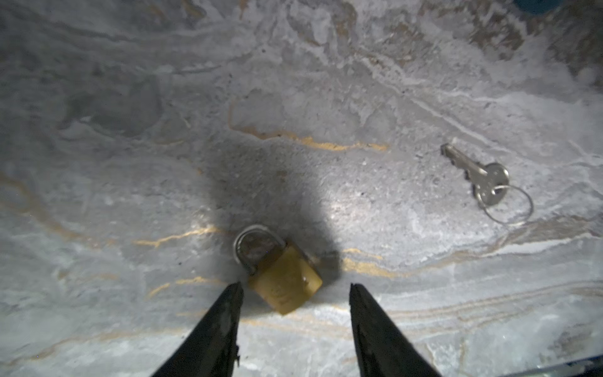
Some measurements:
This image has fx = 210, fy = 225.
Operator: hey, in this photo is the small key on the left or right side of the brass padlock?
Robot: right
Operator: From what you can see, is the brass padlock narrow enough to fit between fingers opened to 10 mm? True or false?
Robot: false
Operator: which way does the small key move in the image to get to the brass padlock, up or down?
Robot: down
